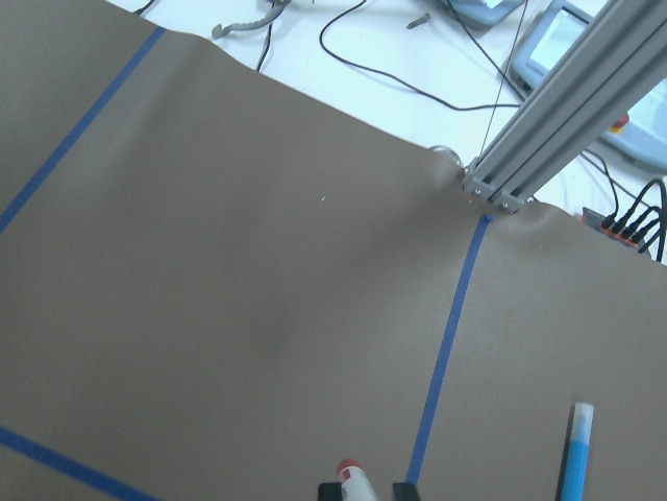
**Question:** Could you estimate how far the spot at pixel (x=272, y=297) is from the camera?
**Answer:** About 43.2 cm

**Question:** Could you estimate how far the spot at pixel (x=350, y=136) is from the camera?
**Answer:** About 52.1 cm

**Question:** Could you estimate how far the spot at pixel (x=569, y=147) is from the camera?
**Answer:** About 42.6 cm

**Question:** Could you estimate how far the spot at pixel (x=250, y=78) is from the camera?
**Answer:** About 52.3 cm

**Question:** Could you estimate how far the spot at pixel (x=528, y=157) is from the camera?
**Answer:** About 45.0 cm

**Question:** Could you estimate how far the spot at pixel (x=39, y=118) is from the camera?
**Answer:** About 45.3 cm

